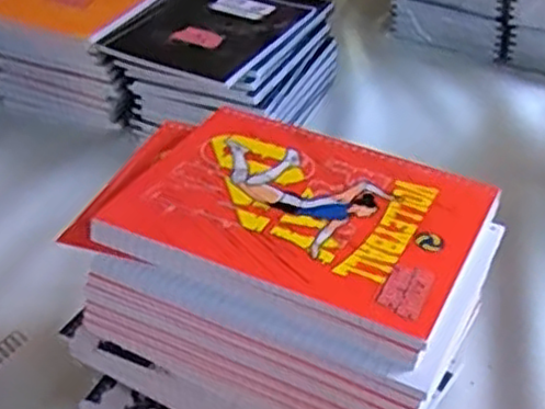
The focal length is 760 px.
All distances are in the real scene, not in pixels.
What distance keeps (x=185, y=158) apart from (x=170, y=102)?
0.365 meters

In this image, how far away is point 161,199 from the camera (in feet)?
1.477

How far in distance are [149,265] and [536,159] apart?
21.84 inches

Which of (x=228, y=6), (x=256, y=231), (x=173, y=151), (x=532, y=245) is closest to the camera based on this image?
(x=256, y=231)

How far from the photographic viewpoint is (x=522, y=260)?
2.200 ft

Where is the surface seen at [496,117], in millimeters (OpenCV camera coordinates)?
(268, -104, 901)

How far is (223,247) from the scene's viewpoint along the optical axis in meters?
0.415

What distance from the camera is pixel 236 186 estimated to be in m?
0.462

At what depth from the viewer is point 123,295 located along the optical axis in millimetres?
435

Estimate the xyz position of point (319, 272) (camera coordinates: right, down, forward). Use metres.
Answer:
(0.025, 0.036, 0.402)

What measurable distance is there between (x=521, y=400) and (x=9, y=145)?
59.1 cm

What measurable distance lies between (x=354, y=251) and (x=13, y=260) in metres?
0.403

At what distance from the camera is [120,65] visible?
821 mm

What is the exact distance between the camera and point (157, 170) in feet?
1.559

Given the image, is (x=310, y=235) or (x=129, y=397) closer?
(x=310, y=235)

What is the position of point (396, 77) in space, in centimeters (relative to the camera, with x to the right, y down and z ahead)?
(16.3, -16.6, 99.2)

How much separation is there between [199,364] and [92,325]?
0.072 metres

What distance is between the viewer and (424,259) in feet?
1.348

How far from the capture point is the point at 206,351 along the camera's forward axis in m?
0.421

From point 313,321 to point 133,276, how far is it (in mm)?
110

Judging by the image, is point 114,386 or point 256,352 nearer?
point 256,352

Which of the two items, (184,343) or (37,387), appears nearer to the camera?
(184,343)

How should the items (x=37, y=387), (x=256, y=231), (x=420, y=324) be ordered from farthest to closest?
(x=37, y=387), (x=256, y=231), (x=420, y=324)
